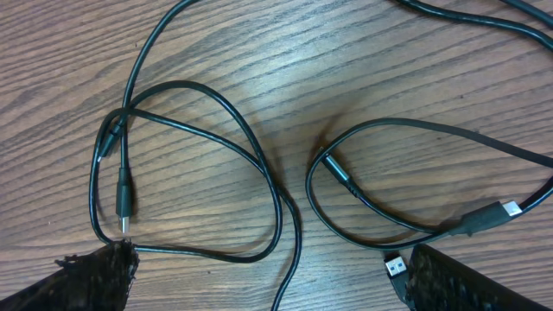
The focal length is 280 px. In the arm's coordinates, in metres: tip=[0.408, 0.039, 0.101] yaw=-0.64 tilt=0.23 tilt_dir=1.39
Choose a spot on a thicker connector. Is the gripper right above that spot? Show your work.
Thicker connector: at (490, 216)
Spot straight below the gripper: (290, 169)
Error right in the image ≈ 0.124 m
Error up in the image ≈ -0.020 m
Image right, in the arm's axes = (cos(yaw), sin(yaw)) = (cos(-0.64), sin(-0.64)) = (0.802, -0.597)
Image up, in the arm's axes = (-sin(yaw), cos(yaw)) = (0.597, 0.802)
Move = error right × image right + error up × image up = 0.124 × (0.802, -0.597) + (-0.020) × (0.597, 0.802) = (0.088, -0.090) m
Goal = tip + move = (0.408, 0.039) + (0.088, -0.090) = (0.496, -0.051) m
Distance to move = √(0.088² + (-0.090)²) = 0.126 m
Lined up (within 0.02 m)? 0.126 ≥ 0.02, so no
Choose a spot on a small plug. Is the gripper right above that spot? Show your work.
Small plug: at (123, 203)
Spot straight below the gripper: (290, 169)
Error right in the image ≈ -0.125 m
Error up in the image ≈ -0.028 m
Image right, in the arm's axes = (cos(yaw), sin(yaw)) = (cos(-0.64), sin(-0.64)) = (0.802, -0.597)
Image up, in the arm's axes = (-sin(yaw), cos(yaw)) = (0.597, 0.802)
Move = error right × image right + error up × image up = -0.125 × (0.802, -0.597) + (-0.028) × (0.597, 0.802) = (-0.117, 0.052) m
Goal = tip + move = (0.408, 0.039) + (-0.117, 0.052) = (0.291, 0.091) m
Distance to move = √((-0.117)² + 0.052²) = 0.128 m
Lined up (within 0.02 m)? 0.128 ≥ 0.02, so no
